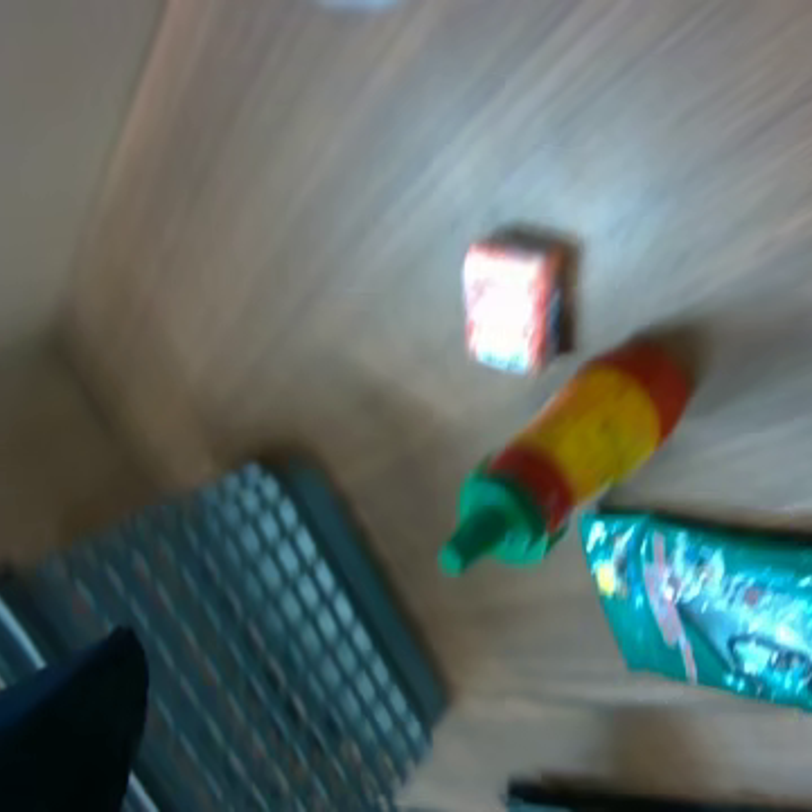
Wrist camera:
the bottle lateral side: right
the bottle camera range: 35.1 cm
